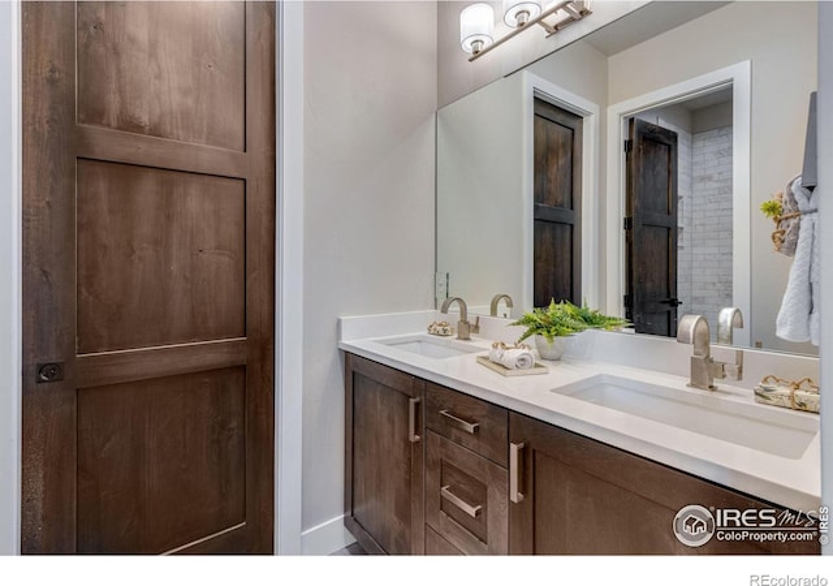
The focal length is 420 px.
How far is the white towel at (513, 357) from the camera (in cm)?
126.3
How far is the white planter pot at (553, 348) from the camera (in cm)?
143.2
